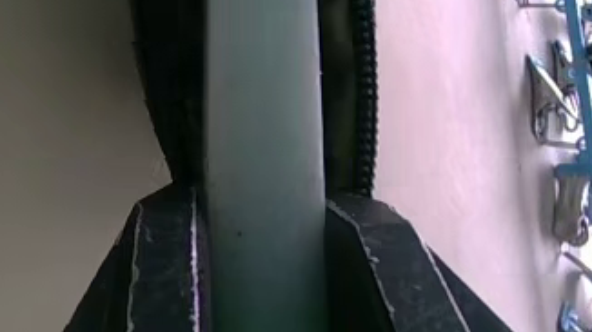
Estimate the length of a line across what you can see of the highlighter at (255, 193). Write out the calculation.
Physical size ≈ 1.4 cm
Edge pixels: (208, 197), (322, 189)
Apparent size = √((322 − 208)² + (197 − 189)²) = 114 px
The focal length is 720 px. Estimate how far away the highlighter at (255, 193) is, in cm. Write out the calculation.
Distance = focal length × physical size / apparent size = 720 × 1.4 / 114 = 8.8 cm
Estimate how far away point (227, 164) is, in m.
0.086
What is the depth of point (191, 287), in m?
0.070
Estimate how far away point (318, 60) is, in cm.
9.2
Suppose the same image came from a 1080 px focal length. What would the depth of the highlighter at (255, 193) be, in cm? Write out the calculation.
Distance = focal length × physical size / apparent size = 1080 × 1.4 / 114 = 13.3 cm
